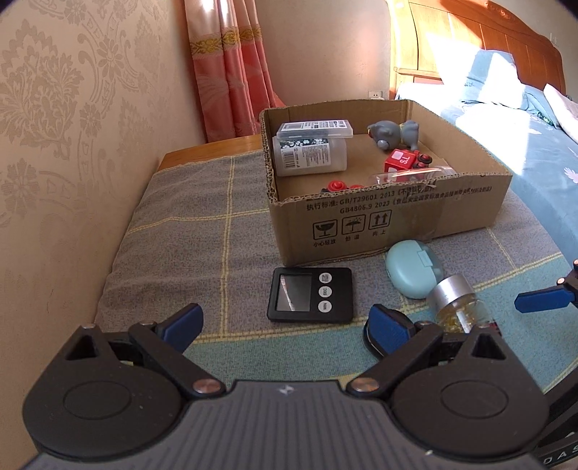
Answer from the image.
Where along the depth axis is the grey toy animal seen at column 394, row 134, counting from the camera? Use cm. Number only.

33.0

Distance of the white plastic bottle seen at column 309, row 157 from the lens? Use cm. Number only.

29.4

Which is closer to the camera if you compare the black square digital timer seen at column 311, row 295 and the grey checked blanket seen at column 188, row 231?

black square digital timer

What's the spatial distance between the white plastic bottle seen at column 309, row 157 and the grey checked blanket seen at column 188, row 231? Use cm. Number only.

16.0

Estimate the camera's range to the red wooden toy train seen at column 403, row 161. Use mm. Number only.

278

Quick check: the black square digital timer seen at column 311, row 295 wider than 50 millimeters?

yep

